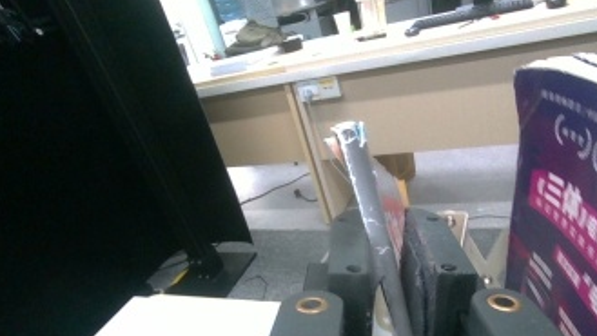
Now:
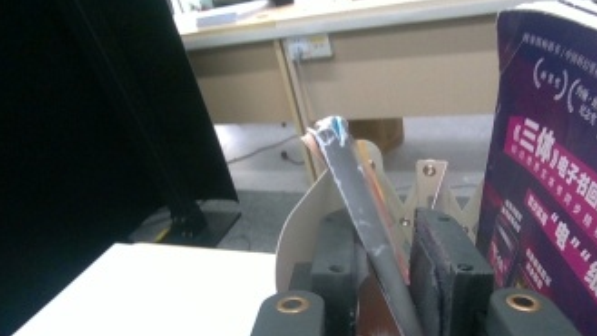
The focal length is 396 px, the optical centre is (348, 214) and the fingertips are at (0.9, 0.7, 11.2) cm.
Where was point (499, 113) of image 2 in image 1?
[521, 166]
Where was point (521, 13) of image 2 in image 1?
[538, 71]
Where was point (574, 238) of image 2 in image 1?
out of view
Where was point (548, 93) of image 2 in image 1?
[572, 150]
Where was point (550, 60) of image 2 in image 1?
[571, 118]
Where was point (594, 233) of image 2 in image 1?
out of view
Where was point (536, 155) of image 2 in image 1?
[563, 211]
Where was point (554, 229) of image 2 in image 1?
[588, 292]
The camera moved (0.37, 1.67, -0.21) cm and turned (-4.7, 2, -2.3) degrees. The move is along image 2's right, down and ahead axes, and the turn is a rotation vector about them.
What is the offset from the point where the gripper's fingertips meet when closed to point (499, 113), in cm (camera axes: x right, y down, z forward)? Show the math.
In image 1: (521, 166)
Lens distortion: small
With the camera's turn undone = (521, 166) rotated by (4.7, -2, 2.3) degrees = (509, 140)
Shift in y = 140 - 113 = 27 px
Pixels from centre = 140 - 214 = -74 px
Depth = (focal length * move down - pixels from centre * move ahead) / shift = (396 * 1.67 - (-74) * (-0.21)) / 27 = (661.32 - 15.54) / 27 = 645.78 / 27 = 23.9 cm
Right of the camera = (x - centre x) * depth / focal length = (499 - 348) * 23.9 / 396 = 9.1 cm
Down from the camera = (y - centre y) * depth / focal length = (113 - 214) * 23.9 / 396 = -6.1 cm
From the fingertips = (right, down, depth) - fingertips = (9.1, -6.1, 23.9) - (0.9, 0.7, 11.2) = (8.2, -6.8, 12.7) cm
Between the fingers? no
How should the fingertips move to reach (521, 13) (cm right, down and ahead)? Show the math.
In image 1: (538, 71)
Lens distortion: small
With the camera's turn undone = (538, 71) rotated by (4.7, -2, 2.3) degrees = (533, 44)
Shift in y = 44 - 13 = 31 px
Pixels from centre = 44 - 214 = -170 px
Depth = (focal length * move down - pixels from centre * move ahead) / shift = (396 * 1.67 - (-170) * (-0.21)) / 31 = (661.32 - 35.7) / 31 = 625.62 / 31 = 20.2 cm
Right of the camera ~ 8.9 cm
Down from the camera ~ -10.4 cm
From the fingertips = (right, down, depth) - fingertips = (8.9, -10.4, 20.2) - (0.9, 0.7, 11.2) = (8.0, -11.1, 9.0) cm
Between the fingers? no
